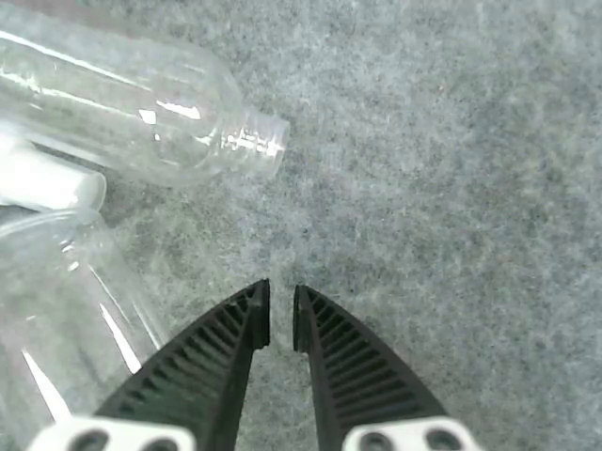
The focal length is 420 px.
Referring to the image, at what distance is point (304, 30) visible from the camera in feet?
0.513

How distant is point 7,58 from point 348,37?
124mm

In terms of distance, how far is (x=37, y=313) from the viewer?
0.462 ft

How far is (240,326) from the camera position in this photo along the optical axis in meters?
0.110

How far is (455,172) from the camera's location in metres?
0.152

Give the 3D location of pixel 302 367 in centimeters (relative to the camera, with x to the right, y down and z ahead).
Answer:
(-0.2, 4.7, 14.2)

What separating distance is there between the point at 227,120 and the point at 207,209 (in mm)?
32

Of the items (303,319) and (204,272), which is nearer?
(303,319)

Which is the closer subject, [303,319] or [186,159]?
[303,319]

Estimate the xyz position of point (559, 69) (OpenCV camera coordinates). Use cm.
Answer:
(9.2, -5.8, 15.7)

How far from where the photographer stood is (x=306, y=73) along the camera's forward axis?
15.4 centimetres

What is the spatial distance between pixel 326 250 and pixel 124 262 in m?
0.069

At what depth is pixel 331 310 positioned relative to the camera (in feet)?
0.392

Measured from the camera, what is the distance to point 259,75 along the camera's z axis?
0.154 m

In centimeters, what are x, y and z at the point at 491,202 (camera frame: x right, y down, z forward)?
(6.5, -0.9, 15.1)

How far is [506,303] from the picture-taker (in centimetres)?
14.7

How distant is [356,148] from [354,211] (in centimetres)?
2.3

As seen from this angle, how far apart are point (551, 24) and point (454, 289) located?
0.349ft

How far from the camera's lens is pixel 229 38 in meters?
0.155

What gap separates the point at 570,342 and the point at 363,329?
0.085 metres
